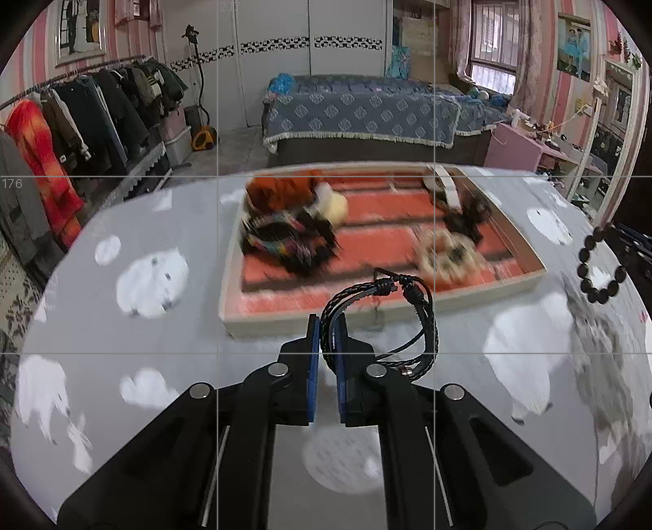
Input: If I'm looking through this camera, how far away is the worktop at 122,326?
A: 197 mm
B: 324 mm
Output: A
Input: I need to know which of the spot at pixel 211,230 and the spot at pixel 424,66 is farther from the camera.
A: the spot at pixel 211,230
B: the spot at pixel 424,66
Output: B
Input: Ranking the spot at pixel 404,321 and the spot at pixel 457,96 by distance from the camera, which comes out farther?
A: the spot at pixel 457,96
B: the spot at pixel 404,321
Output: A
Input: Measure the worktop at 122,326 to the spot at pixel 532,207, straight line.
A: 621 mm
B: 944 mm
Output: A
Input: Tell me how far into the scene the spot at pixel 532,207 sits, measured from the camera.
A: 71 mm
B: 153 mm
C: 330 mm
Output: C
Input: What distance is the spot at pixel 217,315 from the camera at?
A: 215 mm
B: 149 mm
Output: A
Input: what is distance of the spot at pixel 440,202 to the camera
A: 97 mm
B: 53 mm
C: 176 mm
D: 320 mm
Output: D
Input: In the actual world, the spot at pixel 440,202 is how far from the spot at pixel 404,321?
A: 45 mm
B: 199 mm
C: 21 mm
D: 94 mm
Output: B
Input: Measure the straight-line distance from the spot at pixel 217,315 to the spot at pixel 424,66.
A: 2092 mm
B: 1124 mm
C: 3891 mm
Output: C
